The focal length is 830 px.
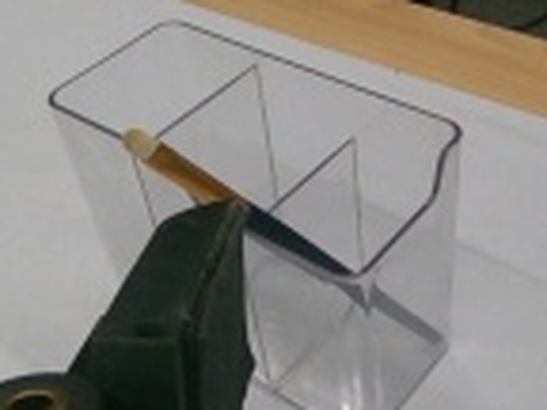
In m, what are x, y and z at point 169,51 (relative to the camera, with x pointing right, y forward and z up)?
(-0.037, 0.310, 0.056)

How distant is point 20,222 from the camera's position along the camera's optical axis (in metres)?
0.39

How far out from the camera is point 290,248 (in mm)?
253

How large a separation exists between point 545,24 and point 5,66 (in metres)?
1.47

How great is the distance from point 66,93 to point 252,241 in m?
0.09

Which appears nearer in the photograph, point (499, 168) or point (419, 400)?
point (419, 400)

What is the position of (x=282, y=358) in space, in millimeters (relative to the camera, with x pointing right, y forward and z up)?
(4, 278, -52)

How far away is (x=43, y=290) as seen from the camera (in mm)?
358

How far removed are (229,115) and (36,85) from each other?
228 mm

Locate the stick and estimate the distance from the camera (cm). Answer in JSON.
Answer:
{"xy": [184, 176], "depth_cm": 23.1}

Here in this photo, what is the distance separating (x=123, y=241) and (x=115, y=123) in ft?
0.14

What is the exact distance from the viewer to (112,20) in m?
0.53

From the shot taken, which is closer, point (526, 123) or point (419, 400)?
point (419, 400)

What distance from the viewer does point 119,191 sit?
284 mm

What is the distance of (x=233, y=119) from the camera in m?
0.29

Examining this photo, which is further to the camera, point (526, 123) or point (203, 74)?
point (526, 123)

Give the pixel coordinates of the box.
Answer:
(298, 153)

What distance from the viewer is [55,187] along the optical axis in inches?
16.08

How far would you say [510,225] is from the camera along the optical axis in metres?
0.35
